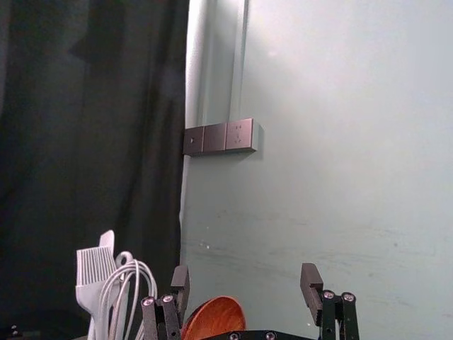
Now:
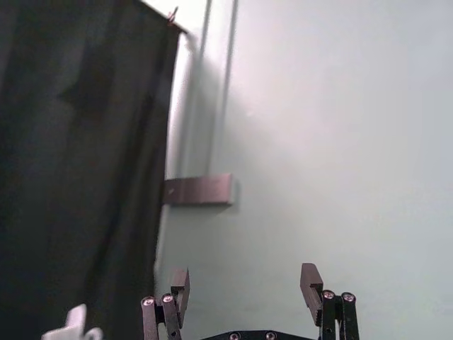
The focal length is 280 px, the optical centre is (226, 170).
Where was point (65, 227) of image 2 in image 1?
[89, 177]
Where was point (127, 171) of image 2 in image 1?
[146, 121]
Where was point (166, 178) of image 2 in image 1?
[186, 127]
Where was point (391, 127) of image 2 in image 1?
[436, 53]
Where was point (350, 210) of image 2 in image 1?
[384, 149]
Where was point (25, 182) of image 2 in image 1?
[46, 132]
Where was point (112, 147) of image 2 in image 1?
[129, 96]
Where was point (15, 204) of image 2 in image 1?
[39, 154]
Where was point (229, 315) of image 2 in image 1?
[255, 259]
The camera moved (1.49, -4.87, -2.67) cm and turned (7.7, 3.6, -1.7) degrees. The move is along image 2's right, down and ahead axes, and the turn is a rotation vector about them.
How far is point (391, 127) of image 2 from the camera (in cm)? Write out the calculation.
Match in image 1: (436, 53)
Lens distortion: small
Corrected for the turn = (436, 53) rotated by (-7.7, -3.6, 1.7) degrees = (404, 104)
Disparity in y = 104 - 127 = -23 px
Pixels from centre = 104 - 170 = -66 px
Depth = (focal length * move down - pixels from centre * move ahead) / disparity = (280 * (-4.87) - (-66) * (-2.67)) / (-23) = (-1363.6 - 176.22) / (-23) = -1539.82 / (-23) = 66.9 cm
